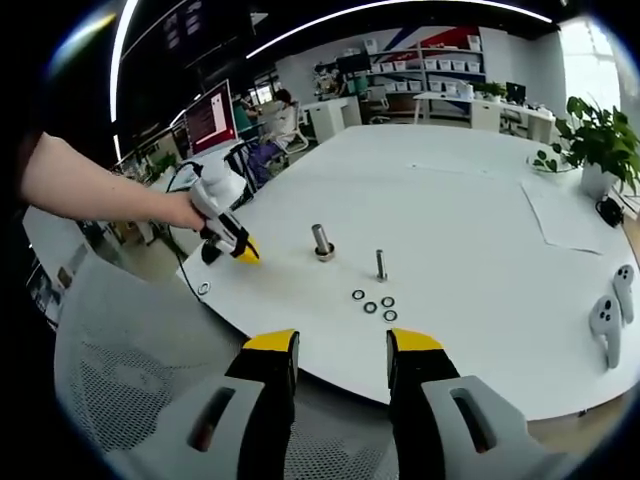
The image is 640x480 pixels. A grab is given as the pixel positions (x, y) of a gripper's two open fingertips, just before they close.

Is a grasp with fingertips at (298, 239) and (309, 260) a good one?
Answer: No

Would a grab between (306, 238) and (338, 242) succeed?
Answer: Yes

